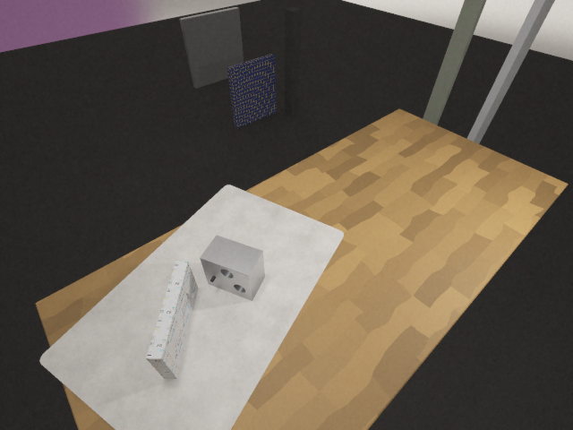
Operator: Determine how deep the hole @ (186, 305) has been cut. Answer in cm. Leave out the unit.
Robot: 0.4
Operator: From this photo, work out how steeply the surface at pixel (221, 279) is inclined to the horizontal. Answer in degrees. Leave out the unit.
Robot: 89
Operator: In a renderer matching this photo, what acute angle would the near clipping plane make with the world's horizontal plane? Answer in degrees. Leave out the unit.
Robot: 44
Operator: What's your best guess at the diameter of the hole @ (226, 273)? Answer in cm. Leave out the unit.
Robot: 2.6
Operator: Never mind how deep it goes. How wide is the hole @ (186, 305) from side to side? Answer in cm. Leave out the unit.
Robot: 4.1
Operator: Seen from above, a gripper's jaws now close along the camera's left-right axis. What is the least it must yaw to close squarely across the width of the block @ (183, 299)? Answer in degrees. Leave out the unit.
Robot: 0
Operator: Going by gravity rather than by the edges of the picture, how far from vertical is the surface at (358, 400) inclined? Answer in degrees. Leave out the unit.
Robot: 90
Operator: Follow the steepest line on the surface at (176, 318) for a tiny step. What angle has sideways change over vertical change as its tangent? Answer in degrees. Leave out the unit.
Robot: 2
